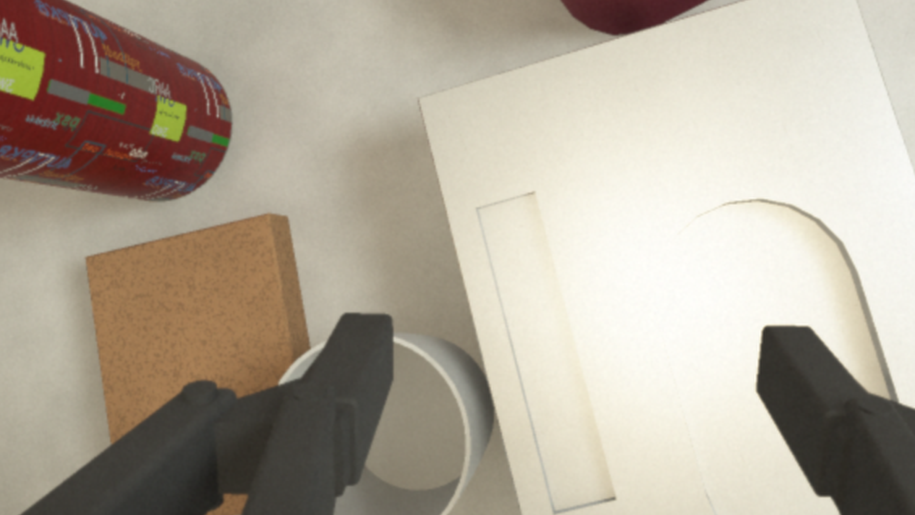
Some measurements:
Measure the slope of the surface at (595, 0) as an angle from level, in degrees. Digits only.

90

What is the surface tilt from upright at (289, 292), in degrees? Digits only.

2

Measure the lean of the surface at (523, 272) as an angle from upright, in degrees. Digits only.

90

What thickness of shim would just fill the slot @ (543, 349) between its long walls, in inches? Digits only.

0.7

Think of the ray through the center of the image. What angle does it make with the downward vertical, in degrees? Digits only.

14

